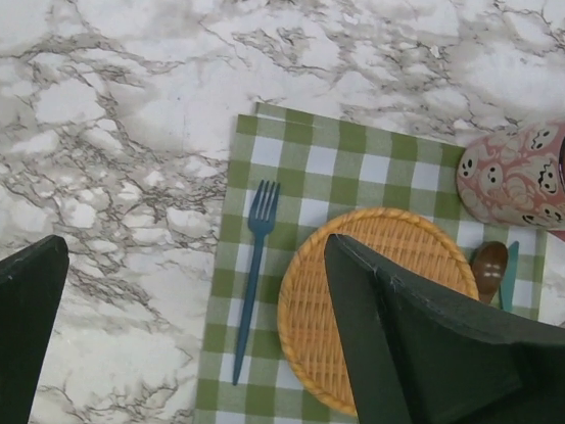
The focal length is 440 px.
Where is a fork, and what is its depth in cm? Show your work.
Pixel: (254, 266)
Endpoints: (236, 384), (267, 181)
Apparent span = √((267 - 236)² + (384 - 181)²) = 205 px
Actual span ≈ 17.7 cm
Depth = focal length × actual span / apparent span = 440 × 17.7 / 205 = 38.0 cm
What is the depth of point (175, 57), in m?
0.393
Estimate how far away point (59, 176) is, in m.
0.379
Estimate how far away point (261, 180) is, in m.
0.392
